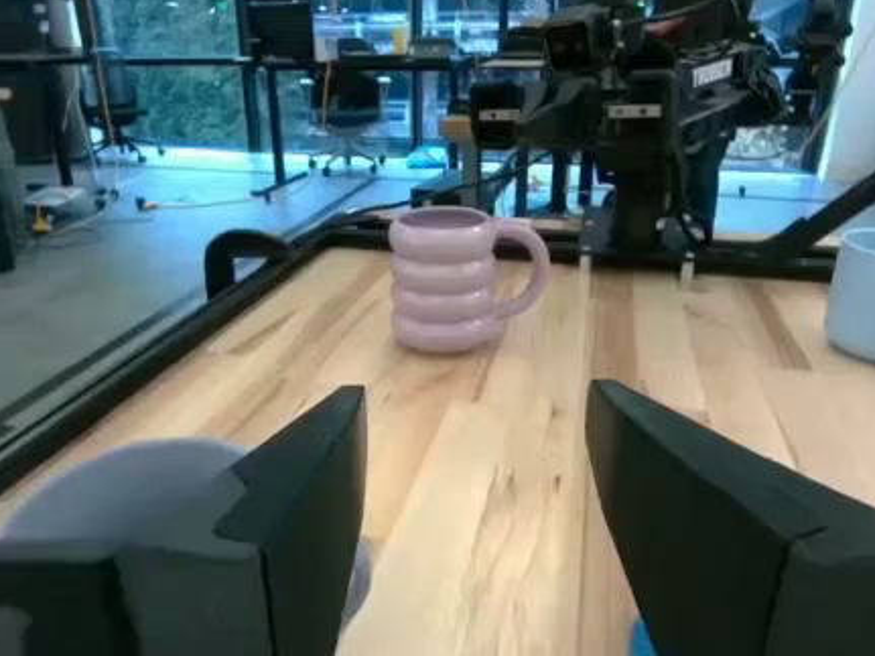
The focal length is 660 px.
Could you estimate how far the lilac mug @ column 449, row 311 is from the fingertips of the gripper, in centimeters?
41.4
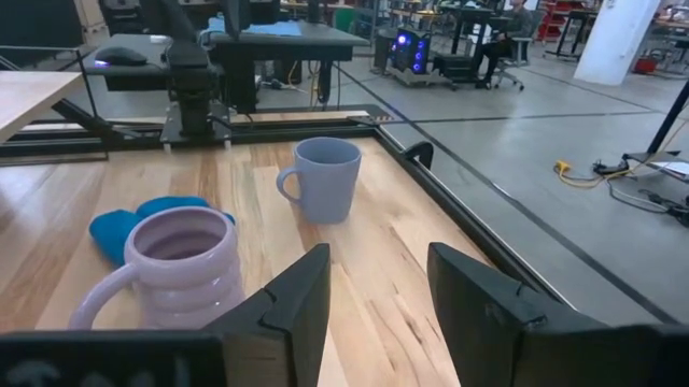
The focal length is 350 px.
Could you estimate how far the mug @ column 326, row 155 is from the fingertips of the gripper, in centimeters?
40.4
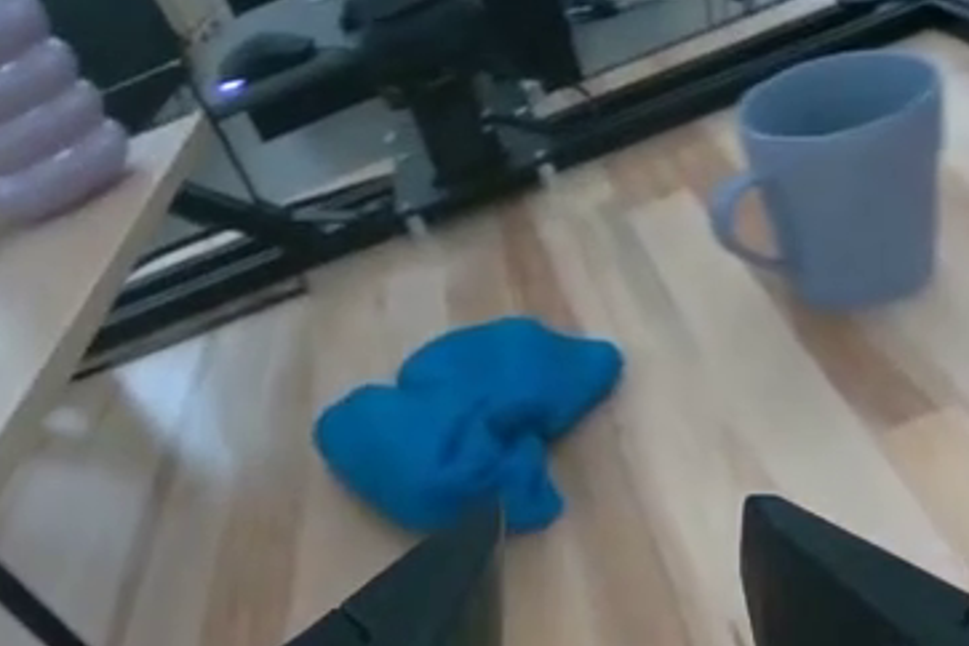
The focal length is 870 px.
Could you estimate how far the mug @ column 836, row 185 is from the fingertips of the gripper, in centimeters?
30.8
